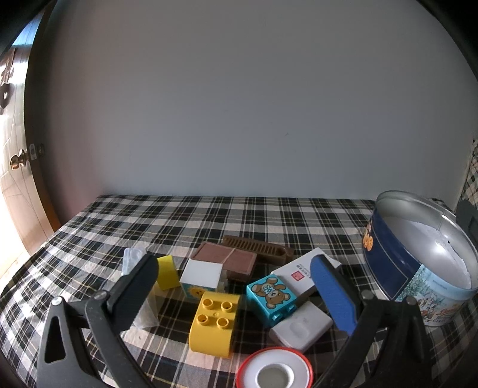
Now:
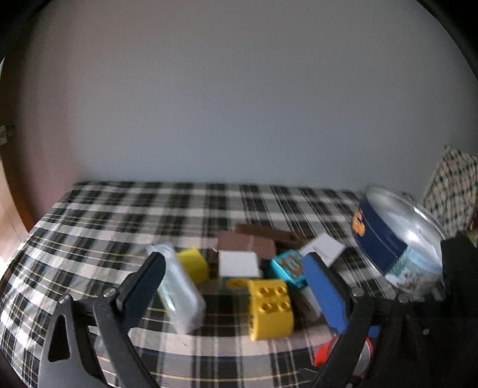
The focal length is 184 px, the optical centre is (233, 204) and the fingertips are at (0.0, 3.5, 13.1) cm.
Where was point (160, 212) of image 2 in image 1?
[162, 223]
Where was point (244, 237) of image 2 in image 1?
[225, 249]
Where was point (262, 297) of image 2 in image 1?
[205, 309]
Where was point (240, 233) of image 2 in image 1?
[224, 245]
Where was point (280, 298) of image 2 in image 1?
[224, 313]
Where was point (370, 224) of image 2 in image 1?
[377, 236]
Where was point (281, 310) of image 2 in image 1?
[218, 326]
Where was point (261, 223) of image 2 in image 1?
[254, 236]
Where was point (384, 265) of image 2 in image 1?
[393, 288]
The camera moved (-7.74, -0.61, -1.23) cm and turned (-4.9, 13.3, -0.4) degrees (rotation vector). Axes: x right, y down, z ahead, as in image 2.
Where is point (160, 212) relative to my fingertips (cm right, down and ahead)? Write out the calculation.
In image 1: (162, 223)
Lens distortion: small
Corrected for the turn = (162, 223) rotated by (4.9, -13.3, 0.4) degrees = (107, 208)
Parallax in x = 107 - 160 = -53 px
Pixels from centre = 107 - 233 = -126 px
Depth = (focal length × move right - pixels from centre × move ahead) / parallax = (184 × (-7.74) - (-126) × (-1.23)) / (-53) = (-1424.16 - 154.98) / (-53) = -1579.14 / (-53) = 29.8 cm
Right of the camera ≈ -12.5 cm
Down from the camera ≈ 1.4 cm
From the fingertips = (right, down, depth) - fingertips = (-12.5, 1.4, 29.8) - (0.0, 3.5, 13.1) = (-12.5, -2.1, 16.7) cm
Would closing now pinch that exact spot? no
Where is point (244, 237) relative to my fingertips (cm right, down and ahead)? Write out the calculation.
In image 1: (225, 249)
Lens distortion: small
Corrected for the turn = (225, 249) rotated by (4.9, -13.3, 0.4) degrees = (181, 234)
Parallax in x = 181 - 244 = -63 px
Pixels from centre = 181 - 233 = -52 px
Depth = (focal length × move right - pixels from centre × move ahead) / parallax = (184 × (-7.74) - (-52) × (-1.23)) / (-63) = (-1424.16 - 63.96) / (-63) = -1488.12 / (-63) = 23.6 cm
Right of the camera = (x - centre x) × depth / focal length = (244 - 233) × 23.6 / 184 = 1.4 cm
Down from the camera = (y - centre y) × depth / focal length = (237 - 204) × 23.6 / 184 = 4.2 cm
From the fingertips = (right, down, depth) - fingertips = (1.4, 4.2, 23.6) - (0.0, 3.5, 13.1) = (1.4, 0.7, 10.5) cm
Would closing now pinch that exact spot? no
